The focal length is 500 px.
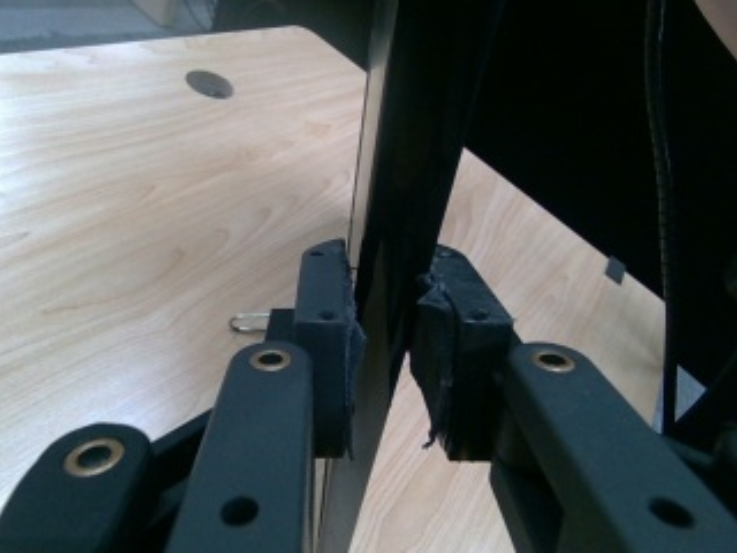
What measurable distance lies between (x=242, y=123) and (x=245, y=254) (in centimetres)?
17.3

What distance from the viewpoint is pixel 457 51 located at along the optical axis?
0.217 feet

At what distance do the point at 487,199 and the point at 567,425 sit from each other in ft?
1.771

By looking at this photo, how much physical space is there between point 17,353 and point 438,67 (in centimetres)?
27.4

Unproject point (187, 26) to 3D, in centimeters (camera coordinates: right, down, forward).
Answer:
(-69.9, -96.6, 187.1)

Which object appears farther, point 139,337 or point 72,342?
point 139,337

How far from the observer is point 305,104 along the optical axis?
21.59 inches

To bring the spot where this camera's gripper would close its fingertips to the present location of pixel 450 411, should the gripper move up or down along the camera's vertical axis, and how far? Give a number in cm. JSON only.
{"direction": "down", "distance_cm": 2.0}

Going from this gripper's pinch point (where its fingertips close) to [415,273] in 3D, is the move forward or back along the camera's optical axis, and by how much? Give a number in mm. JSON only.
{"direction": "back", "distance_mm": 24}

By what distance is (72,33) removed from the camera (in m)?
1.571

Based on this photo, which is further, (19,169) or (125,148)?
(125,148)

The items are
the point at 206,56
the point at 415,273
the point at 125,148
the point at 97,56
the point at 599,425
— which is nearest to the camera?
the point at 599,425

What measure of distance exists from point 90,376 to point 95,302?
5.0 centimetres

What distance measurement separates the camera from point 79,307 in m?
0.280

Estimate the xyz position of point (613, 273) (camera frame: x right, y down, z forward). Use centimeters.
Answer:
(27.9, -0.4, 59.4)

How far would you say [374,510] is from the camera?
281 millimetres

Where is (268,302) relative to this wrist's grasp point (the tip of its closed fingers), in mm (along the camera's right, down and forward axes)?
(-71, 16, 232)

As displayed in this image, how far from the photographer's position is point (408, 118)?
0.072 m

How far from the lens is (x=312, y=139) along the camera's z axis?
1.665 feet

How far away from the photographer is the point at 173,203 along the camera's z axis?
1.201ft

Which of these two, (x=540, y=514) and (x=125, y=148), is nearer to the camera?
(x=540, y=514)

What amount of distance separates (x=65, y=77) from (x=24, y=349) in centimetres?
27.2

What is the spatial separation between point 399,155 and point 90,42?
1.919 meters

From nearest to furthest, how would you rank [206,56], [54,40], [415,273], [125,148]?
1. [415,273]
2. [125,148]
3. [206,56]
4. [54,40]

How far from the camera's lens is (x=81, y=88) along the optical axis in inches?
15.95

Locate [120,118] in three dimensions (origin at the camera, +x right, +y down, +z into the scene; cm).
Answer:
(-20.8, -13.3, 40.3)

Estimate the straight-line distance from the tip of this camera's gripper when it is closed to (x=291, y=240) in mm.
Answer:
292
